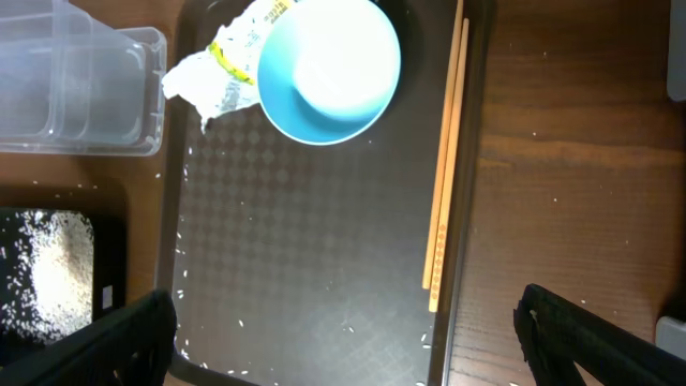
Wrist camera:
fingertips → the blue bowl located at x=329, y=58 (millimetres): 269
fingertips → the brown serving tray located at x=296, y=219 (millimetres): 237
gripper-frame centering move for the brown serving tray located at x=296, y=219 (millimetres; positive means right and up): -42, -89
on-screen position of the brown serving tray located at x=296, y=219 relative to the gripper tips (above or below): above
